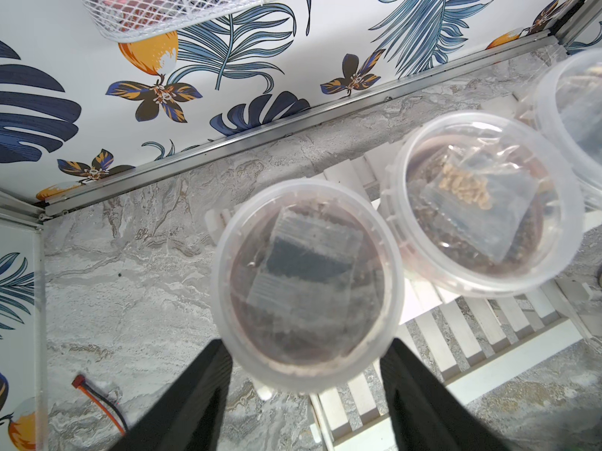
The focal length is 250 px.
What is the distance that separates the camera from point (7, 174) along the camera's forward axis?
419 mm

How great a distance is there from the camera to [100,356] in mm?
408

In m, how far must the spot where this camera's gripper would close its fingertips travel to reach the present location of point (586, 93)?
0.162

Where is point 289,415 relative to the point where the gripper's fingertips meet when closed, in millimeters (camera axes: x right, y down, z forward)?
(-18, 210, 280)

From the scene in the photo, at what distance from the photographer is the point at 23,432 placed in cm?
38.7

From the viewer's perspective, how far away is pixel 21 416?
390 millimetres

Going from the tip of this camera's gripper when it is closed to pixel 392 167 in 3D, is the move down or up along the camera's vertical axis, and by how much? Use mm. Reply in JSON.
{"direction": "up", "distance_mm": 67}

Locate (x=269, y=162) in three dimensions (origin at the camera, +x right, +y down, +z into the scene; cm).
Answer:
(-6.0, -11.4, 48.3)

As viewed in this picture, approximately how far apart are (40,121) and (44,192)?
181mm

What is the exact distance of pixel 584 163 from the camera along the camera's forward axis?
94mm

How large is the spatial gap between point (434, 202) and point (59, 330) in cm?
56.8

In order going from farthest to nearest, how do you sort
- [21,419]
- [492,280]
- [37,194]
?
[37,194] → [21,419] → [492,280]

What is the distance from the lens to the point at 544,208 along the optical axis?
93 mm

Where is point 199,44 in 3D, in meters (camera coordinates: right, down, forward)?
(-0.137, -0.233, 0.336)

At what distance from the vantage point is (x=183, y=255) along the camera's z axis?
0.442 metres

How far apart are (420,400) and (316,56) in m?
0.465

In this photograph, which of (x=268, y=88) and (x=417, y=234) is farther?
(x=268, y=88)

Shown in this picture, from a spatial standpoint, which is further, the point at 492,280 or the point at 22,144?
the point at 22,144

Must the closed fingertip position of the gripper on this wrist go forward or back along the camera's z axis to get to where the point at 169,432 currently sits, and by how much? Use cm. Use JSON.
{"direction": "back", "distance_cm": 3.7}

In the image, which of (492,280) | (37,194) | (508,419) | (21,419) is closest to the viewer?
(492,280)

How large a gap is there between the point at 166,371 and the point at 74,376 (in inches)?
5.50

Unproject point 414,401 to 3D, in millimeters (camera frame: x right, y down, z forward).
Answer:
(32, 47, 74)

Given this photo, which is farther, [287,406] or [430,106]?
[430,106]

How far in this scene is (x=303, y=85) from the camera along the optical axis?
1.514ft

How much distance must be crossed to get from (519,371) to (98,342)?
55.9 centimetres

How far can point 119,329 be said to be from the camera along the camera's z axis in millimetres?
416

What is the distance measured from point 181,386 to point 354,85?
55.3 centimetres
